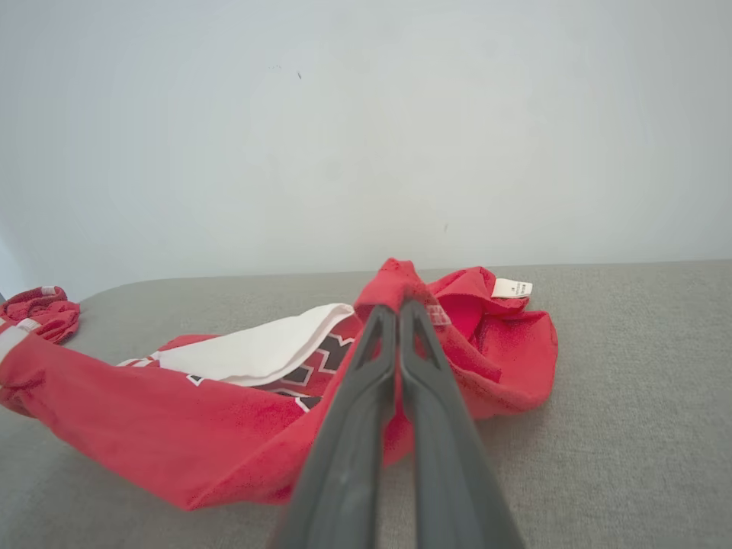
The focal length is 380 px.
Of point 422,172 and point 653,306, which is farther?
point 422,172

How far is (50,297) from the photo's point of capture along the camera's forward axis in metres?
0.58

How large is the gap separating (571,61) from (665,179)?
0.647 ft

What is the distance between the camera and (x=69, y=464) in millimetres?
275

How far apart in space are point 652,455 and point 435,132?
482 mm

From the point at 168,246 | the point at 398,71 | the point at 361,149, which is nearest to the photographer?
the point at 398,71

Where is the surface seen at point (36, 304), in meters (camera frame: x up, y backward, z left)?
(-0.043, -0.560, 0.455)

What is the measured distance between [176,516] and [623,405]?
27.2 cm

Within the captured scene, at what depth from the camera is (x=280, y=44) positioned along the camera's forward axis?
580 mm

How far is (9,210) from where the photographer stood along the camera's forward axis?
37.39 inches

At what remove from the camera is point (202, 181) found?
723 millimetres

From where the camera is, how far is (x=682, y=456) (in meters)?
0.17

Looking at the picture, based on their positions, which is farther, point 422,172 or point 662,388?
point 422,172

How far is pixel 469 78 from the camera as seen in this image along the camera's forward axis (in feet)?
1.66

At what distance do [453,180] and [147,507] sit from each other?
1.681ft

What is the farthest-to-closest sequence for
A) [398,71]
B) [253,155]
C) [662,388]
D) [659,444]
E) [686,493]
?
1. [253,155]
2. [398,71]
3. [662,388]
4. [659,444]
5. [686,493]

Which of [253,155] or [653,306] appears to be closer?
[653,306]

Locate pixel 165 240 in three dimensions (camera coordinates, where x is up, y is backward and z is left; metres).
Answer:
(0.066, -0.813, 0.399)

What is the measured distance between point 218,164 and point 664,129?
2.229ft

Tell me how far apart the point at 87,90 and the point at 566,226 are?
85.0 centimetres

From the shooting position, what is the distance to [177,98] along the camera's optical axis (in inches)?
26.61

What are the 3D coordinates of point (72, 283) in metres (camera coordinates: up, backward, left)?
(-0.023, -0.978, 0.703)

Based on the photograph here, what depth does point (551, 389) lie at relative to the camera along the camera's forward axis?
0.22 meters
